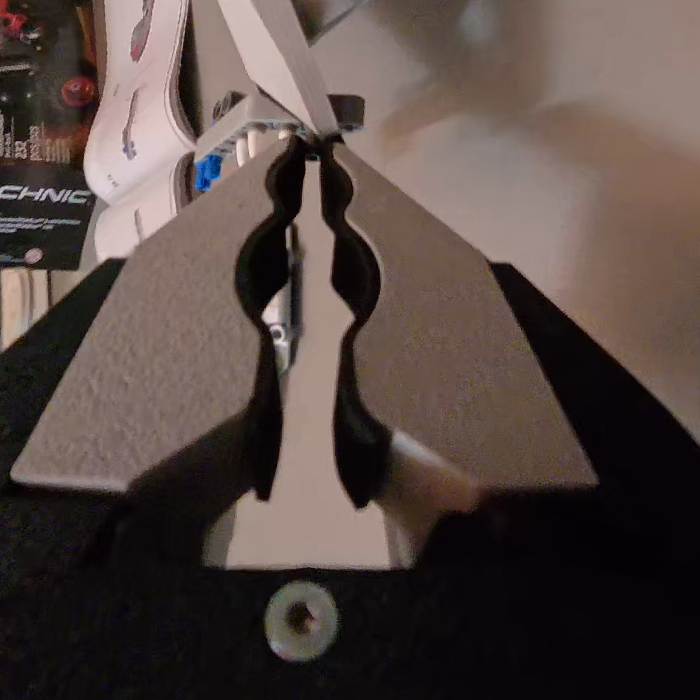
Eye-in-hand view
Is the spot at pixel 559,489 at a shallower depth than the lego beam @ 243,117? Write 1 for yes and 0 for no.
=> 1
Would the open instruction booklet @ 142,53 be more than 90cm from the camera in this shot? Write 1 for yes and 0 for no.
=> 0
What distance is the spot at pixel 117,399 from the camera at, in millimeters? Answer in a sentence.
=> In camera coordinates, the spot at pixel 117,399 has a depth of 75mm.
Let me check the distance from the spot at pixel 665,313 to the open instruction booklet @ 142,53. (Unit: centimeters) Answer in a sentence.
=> Measured point to point, the spot at pixel 665,313 and the open instruction booklet @ 142,53 are 34.1cm apart.
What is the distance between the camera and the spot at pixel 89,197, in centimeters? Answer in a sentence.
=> The z-distance from the camera to the spot at pixel 89,197 is 42.3cm.
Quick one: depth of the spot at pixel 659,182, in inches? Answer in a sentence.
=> The range from the camera to the spot at pixel 659,182 is 5.8in.
